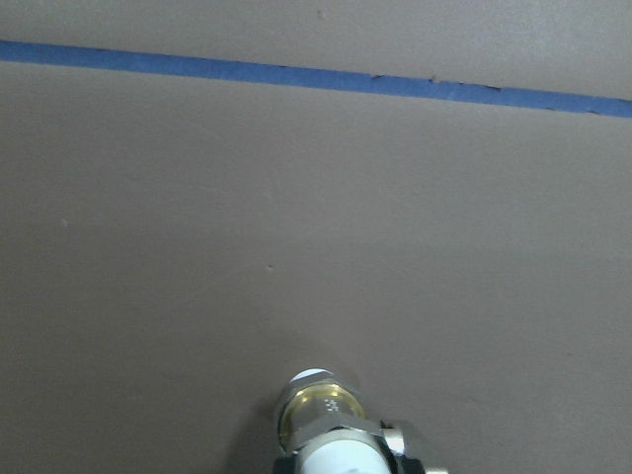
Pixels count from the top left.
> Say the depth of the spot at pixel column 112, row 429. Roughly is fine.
226 mm
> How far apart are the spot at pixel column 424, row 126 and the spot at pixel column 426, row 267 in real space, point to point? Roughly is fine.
73 mm
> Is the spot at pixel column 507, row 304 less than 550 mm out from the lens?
yes
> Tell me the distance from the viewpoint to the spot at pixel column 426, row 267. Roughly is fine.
240 mm
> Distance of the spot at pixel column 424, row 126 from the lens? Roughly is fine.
240 mm
